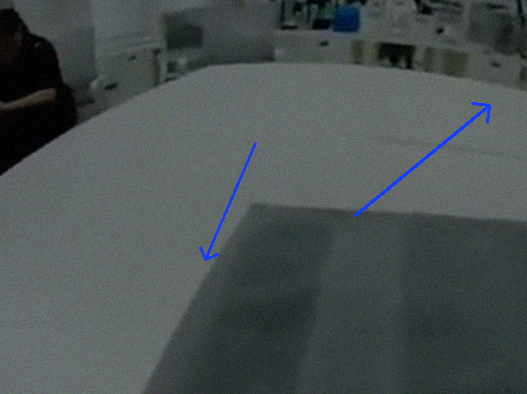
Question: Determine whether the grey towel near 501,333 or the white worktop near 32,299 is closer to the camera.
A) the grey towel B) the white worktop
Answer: A

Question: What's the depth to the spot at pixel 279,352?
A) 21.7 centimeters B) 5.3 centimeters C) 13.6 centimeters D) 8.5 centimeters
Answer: C

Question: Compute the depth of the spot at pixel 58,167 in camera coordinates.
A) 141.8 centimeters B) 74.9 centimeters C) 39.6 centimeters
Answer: C

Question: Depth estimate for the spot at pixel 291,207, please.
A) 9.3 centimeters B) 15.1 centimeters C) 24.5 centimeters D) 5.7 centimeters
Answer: C

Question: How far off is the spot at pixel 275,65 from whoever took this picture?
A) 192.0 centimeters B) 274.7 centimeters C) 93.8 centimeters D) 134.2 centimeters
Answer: C

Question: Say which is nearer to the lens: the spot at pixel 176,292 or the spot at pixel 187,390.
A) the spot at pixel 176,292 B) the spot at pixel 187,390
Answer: B

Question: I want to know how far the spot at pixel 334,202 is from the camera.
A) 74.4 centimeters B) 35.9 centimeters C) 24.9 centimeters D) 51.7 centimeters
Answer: C

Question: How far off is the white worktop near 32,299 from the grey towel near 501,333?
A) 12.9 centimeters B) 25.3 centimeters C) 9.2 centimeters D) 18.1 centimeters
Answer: B

